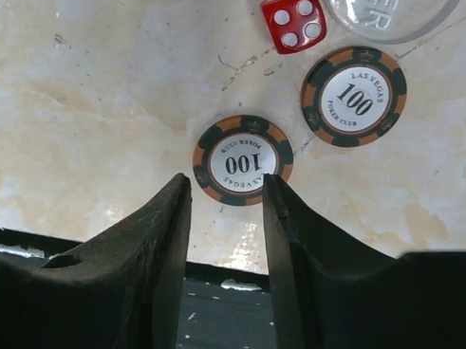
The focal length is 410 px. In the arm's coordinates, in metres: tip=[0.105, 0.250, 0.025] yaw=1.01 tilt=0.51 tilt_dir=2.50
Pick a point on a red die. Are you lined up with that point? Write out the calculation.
Red die: at (290, 8)
Spot straight below the gripper: (227, 161)
Gap right in the image ~ 0.019 m
Gap up in the image ~ 0.060 m
Image right, in the arm's axes = (cos(yaw), sin(yaw)) = (cos(1.01), sin(1.01)) = (0.532, 0.847)
Image up, in the arm's axes = (-sin(yaw), cos(yaw)) = (-0.847, 0.532)
Move = gap right * image right + gap up * image up = 0.019 * (0.532, 0.847) + 0.060 * (-0.847, 0.532) = (-0.041, 0.048) m
Target = tip + move = (0.105, 0.250) + (-0.041, 0.048) = (0.064, 0.298) m
Distance to move = sqrt((-0.041)**2 + 0.048**2) = 0.063 m
Lined up (within 0.02 m)? 0.063 >= 0.02, so no
